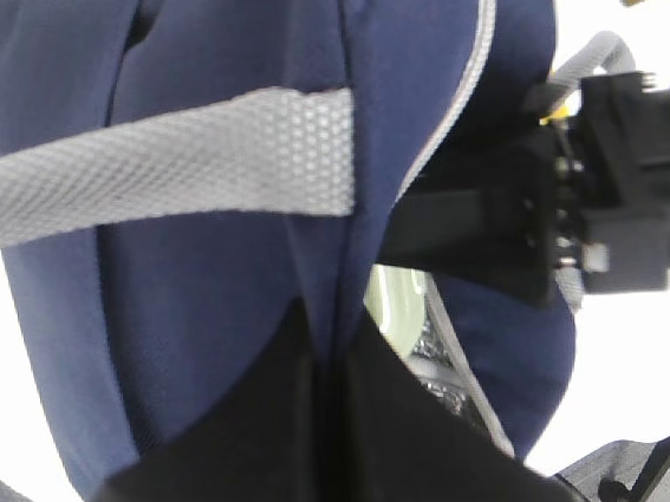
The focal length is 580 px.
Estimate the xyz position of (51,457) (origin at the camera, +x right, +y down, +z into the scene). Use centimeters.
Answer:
(-15.3, 11.1, 31.9)

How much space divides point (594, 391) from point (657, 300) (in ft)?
0.267

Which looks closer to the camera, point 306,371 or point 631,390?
point 306,371

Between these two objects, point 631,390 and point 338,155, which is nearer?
point 338,155

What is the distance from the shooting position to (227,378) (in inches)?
5.53

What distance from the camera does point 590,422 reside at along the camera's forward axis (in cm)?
43.3

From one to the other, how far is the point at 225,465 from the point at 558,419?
15.96 inches

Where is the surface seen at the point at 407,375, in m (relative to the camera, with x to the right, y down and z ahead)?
(0.011, 0.019, 0.089)

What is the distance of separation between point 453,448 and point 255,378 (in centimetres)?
3.0

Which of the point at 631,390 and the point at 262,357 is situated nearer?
the point at 262,357

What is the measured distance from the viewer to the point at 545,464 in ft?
1.391

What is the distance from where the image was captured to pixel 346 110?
9.4 centimetres

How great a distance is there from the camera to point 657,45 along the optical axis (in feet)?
1.346

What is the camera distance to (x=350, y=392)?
0.086 m

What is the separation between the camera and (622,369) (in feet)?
1.425

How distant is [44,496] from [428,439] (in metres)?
0.322

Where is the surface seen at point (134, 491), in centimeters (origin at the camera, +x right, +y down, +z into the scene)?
(-1.9, 2.2, 5.5)

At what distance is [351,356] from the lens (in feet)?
0.310

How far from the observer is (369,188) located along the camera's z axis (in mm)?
98
